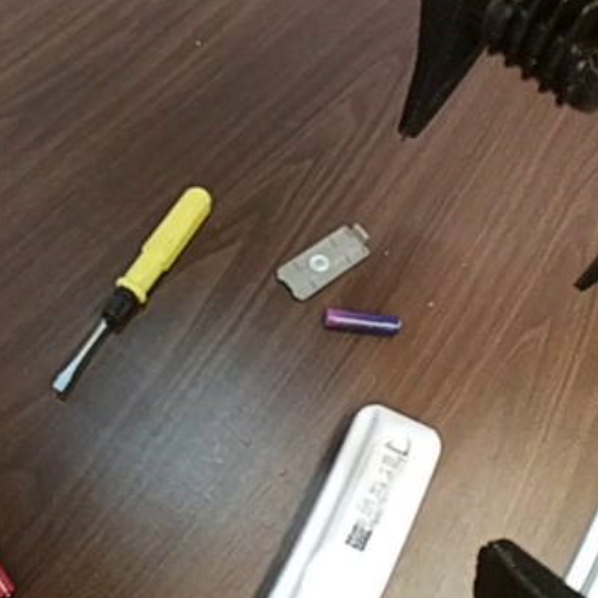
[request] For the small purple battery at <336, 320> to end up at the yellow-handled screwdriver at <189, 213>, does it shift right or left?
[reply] left
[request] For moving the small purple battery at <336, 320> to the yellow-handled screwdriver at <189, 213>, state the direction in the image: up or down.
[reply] up
